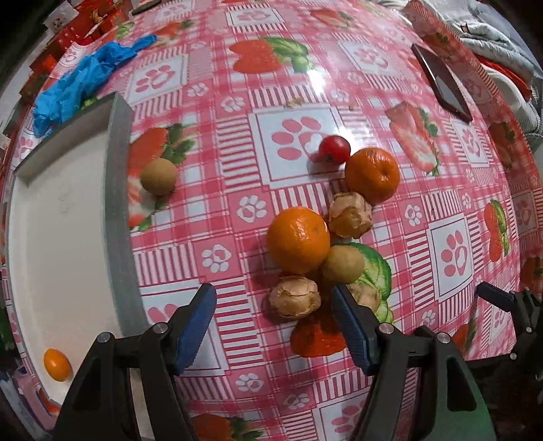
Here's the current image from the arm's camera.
**Question:** Name the wider object in real life: the small tan fruit @ (159, 175) or the orange @ (298, 236).
**Answer:** The orange

**Question:** one word, left or right: which side of the small tan fruit @ (159, 175) is the orange @ (298, 236) on in the picture?
**Answer:** Right

**Question:** Keeping the small tan fruit @ (159, 175) where it is, which way must the small red tomato @ (334, 147) be moved to reach it, right or left?
**Answer:** Left

**Question:** Image question: is the orange @ (298, 236) up or down from the small red tomato @ (334, 147)?
**Answer:** Down

